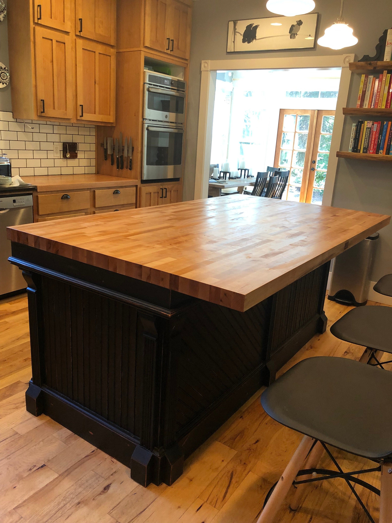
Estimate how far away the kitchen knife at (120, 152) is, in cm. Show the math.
Edges: (120, 132), (121, 169)
Physical span parallel to the image plane: about 38.4 cm
Apparent span = sqrt((121 - 120)^2 + (169 - 132)^2) = 37 px
Focal length: about 410 px
Depth = focal length * physical span / apparent span = 410 * 38.4 / 37 = 425.5 cm
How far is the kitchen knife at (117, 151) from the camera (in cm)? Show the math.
Edges: (116, 138), (117, 169)
Physical span parallel to the image plane: about 32.0 cm
Apparent span = sqrt((117 - 116)^2 + (169 - 138)^2) = 31 px
Depth = focal length * physical span / apparent span = 410 * 32.0 / 31 = 423.2 cm
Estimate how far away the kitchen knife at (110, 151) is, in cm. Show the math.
Edges: (109, 137), (111, 164)
Physical span parallel to the image plane: about 28.8 cm
Apparent span = sqrt((111 - 109)^2 + (164 - 137)^2) = 27 px
Depth = focal length * physical span / apparent span = 410 * 28.8 / 27 = 437.3 cm
